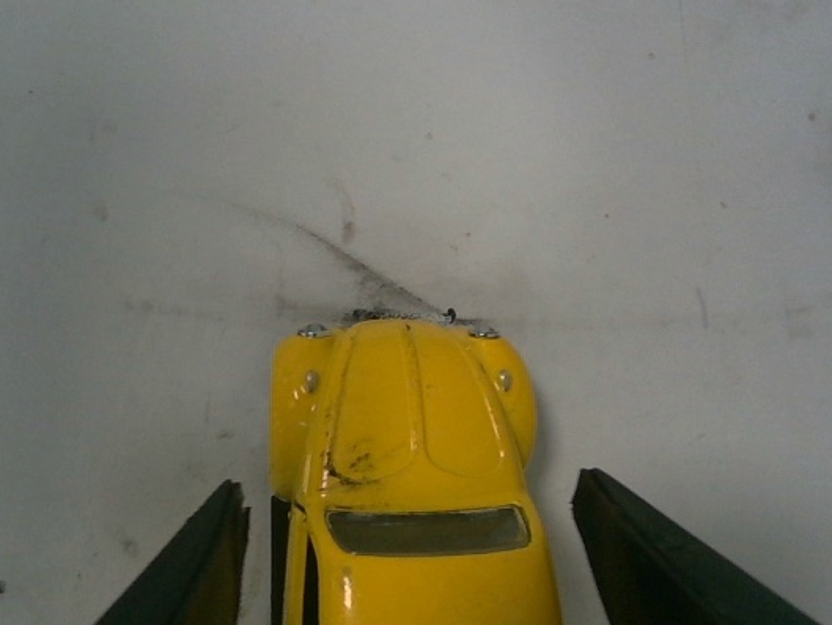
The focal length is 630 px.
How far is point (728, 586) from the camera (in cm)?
7.1
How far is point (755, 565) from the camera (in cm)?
13.4
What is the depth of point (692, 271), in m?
0.153
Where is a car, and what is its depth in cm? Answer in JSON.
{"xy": [417, 599], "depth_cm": 8.5}
